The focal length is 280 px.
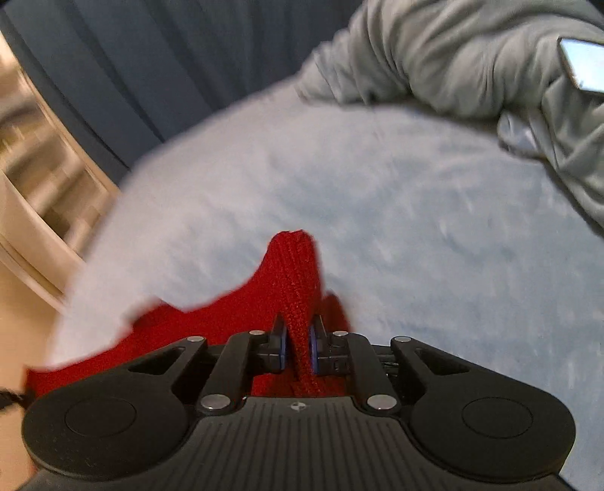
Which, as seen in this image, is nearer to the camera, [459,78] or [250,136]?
[459,78]

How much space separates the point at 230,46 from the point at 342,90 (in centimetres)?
64.6

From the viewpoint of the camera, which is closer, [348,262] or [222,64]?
[348,262]

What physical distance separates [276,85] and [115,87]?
0.710 metres

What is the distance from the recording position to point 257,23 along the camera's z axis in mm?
822

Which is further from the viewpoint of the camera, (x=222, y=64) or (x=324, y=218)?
(x=222, y=64)

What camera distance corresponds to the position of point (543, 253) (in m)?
0.209

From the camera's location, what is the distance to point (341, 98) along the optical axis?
620 mm

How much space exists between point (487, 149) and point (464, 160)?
0.165 ft

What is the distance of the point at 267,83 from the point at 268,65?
0.083 m

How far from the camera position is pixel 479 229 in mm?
264

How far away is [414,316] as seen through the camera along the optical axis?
0.785 ft

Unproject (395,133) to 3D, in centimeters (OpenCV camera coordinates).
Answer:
(16.6, -21.7, 45.4)

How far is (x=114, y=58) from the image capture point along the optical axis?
2.472 feet

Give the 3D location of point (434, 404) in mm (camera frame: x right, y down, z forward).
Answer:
(31, 35, 54)

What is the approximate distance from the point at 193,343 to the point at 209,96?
121.9 centimetres

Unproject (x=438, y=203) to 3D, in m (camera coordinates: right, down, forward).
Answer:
(0.164, -0.062, 0.312)

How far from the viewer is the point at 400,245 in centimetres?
29.8

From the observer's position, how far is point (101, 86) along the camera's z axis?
81.5cm

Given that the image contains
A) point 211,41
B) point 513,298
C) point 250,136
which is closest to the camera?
point 513,298

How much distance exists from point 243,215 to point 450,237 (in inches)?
12.71

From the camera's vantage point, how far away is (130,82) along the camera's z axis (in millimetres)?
858

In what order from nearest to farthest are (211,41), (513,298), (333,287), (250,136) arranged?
(513,298), (333,287), (250,136), (211,41)
